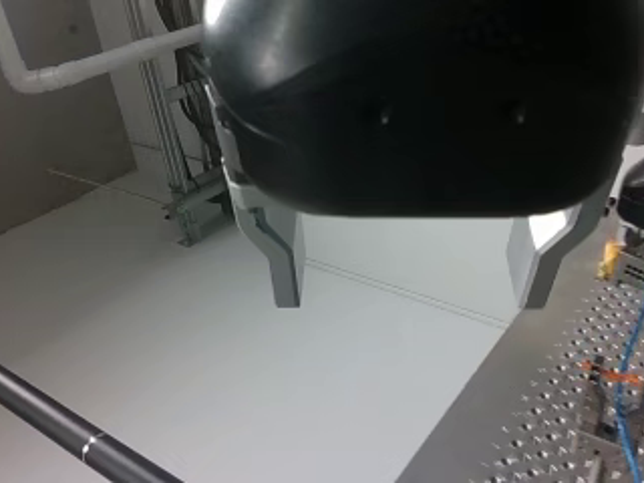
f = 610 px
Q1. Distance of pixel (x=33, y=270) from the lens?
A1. 2.156 metres.

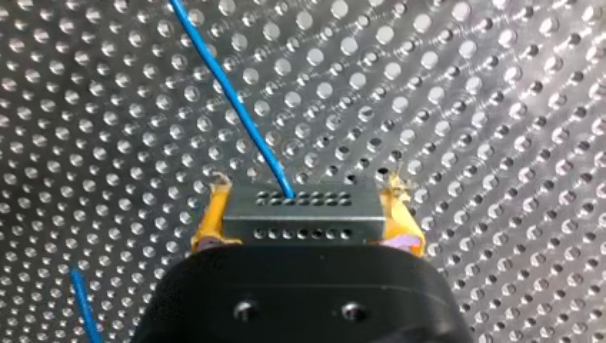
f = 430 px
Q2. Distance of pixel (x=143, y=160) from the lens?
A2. 0.291 metres.

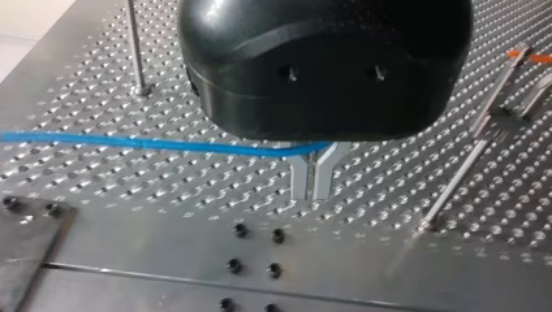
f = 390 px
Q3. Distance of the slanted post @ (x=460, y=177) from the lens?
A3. 0.294 metres.

